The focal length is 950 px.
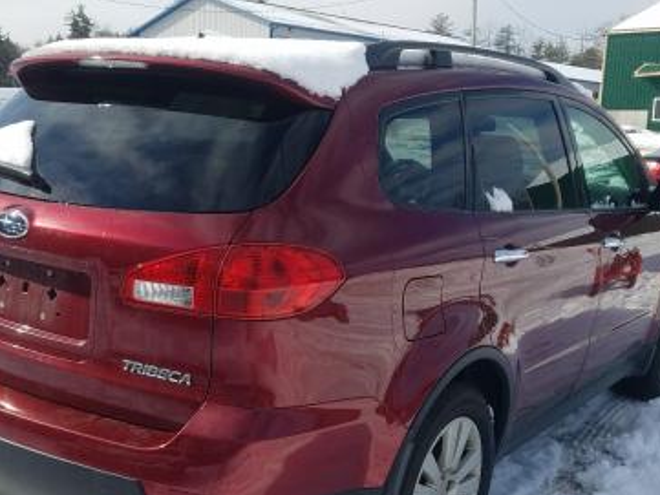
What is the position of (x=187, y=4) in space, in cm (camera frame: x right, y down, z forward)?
(-656, -1113, 4411)

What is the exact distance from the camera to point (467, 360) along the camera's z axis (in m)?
3.09

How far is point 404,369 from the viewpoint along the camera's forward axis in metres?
2.80

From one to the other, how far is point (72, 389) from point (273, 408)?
61 centimetres

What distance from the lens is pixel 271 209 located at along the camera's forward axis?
251 cm

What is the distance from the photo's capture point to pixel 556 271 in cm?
377

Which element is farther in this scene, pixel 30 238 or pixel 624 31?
pixel 624 31

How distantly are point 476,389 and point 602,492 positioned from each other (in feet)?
4.26

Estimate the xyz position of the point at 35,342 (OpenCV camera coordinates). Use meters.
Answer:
(-0.85, 0.27, 2.69)

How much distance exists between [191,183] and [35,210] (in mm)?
488

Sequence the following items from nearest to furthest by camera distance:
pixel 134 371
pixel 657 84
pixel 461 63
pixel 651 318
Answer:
pixel 134 371 < pixel 461 63 < pixel 651 318 < pixel 657 84

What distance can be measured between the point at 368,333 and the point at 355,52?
92 cm

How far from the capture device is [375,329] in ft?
8.84

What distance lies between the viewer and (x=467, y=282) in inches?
122

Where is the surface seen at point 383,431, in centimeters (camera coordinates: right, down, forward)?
(15, 53, 274)

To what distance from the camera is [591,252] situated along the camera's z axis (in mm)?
4116

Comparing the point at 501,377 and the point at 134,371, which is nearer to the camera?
the point at 134,371

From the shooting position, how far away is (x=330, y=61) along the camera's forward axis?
2.84 metres

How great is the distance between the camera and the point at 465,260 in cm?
310

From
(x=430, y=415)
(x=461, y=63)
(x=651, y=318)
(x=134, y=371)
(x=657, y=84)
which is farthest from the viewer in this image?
(x=657, y=84)

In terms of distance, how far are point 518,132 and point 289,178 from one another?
145 centimetres

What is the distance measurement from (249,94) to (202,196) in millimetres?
354
